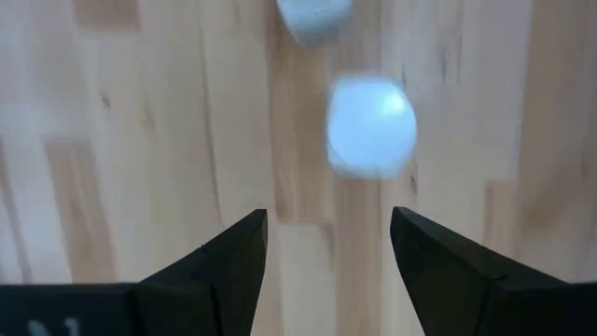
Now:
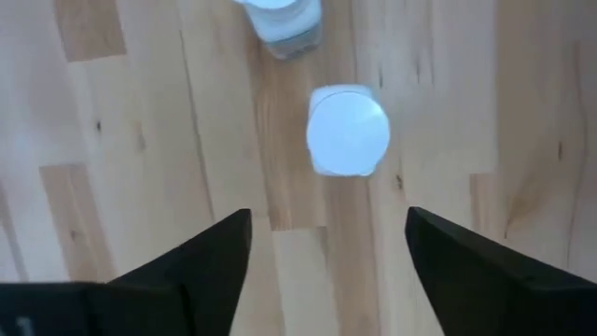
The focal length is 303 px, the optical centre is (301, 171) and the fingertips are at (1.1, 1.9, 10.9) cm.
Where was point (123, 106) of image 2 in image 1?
[133, 83]
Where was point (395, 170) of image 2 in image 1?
[410, 170]
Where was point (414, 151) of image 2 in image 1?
[431, 153]
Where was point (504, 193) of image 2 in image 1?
[519, 203]
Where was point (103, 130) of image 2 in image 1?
[111, 107]
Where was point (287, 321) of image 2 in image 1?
[286, 317]
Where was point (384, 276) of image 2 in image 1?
[388, 279]
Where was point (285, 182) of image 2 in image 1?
[295, 174]
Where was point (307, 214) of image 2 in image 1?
[315, 209]
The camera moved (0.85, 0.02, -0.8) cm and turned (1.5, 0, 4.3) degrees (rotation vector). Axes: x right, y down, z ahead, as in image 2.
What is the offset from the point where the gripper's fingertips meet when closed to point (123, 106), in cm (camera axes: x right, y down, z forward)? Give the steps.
Same point in image 1: (133, 83)
Lens distortion: small
Without the rotation = (133, 83) rotated by (-1.5, 0, -4.3) degrees = (128, 104)
Parallax in x = 128 - 123 = 5 px, too small to triangulate
Depth by eye ≈ 22.9 cm
Right of the camera = (x - centre x) · depth / focal length = (123 - 301) · 22.9 / 303 = -13.5 cm
Down from the camera = (y - centre y) · depth / focal length = (106 - 171) · 22.9 / 303 = -4.9 cm
From the fingertips = (right, down, depth) - fingertips = (-13.5, -4.9, 22.9) - (1.1, 1.9, 10.9) = (-14.6, -6.8, 12.0) cm
Is that point where the fingertips would close? no
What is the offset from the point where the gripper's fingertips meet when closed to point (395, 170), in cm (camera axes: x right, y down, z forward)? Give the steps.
Same point in image 1: (410, 170)
Lens distortion: small
Without the rotation = (410, 170) rotated by (-1.5, 0, -4.3) degrees = (410, 170)
Parallax in x = 410 - 395 = 15 px
Pixels from centre = 410 - 301 = 109 px
Depth = (focal length · move right - pixels from centre · move ahead) / parallax = (303 · 0.85 - 109 · (-0.8)) / 15 = (257.55 - (-87.2)) / 15 = 344.75 / 15 = 23.0 cm
Right of the camera = (x - centre x) · depth / focal length = (395 - 301) · 23.0 / 303 = 7.1 cm
Down from the camera = (y - centre y) · depth / focal length = (170 - 171) · 23.0 / 303 = -0.1 cm
From the fingertips = (right, down, depth) - fingertips = (7.1, -0.1, 23.0) - (1.1, 1.9, 10.9) = (6.0, -2.0, 12.1) cm
Is that point where the fingertips would close? no
